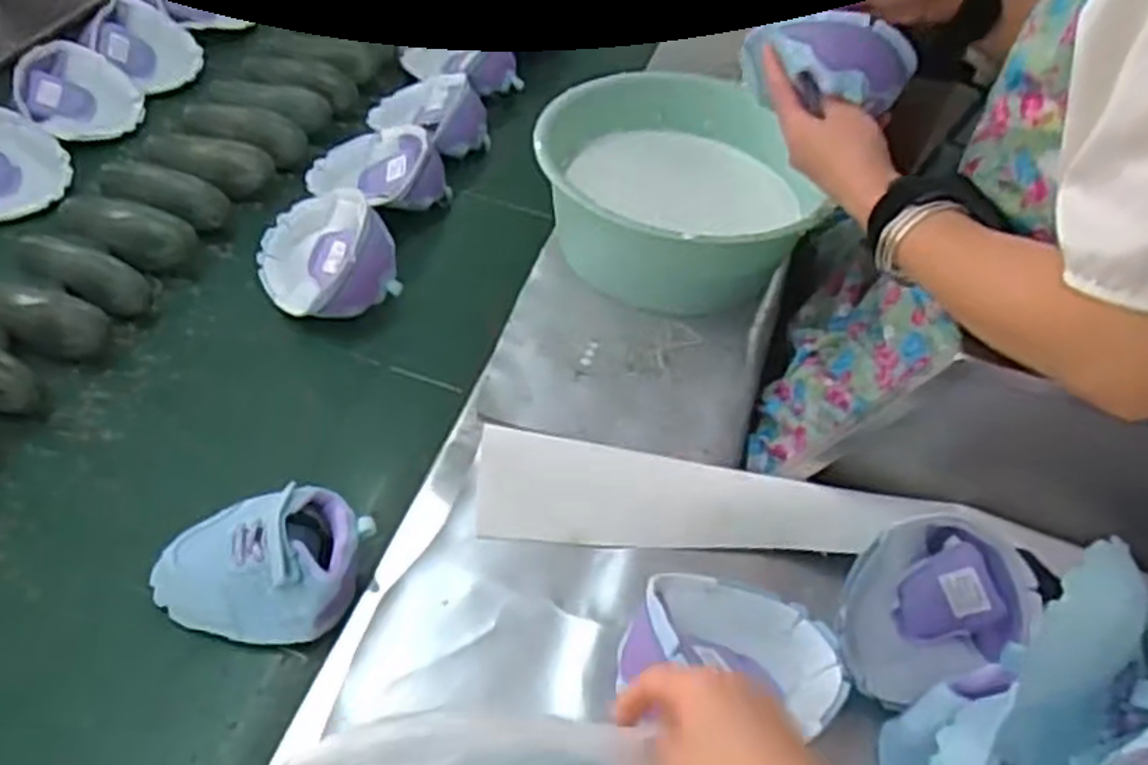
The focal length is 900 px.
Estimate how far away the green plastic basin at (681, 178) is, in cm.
99.3
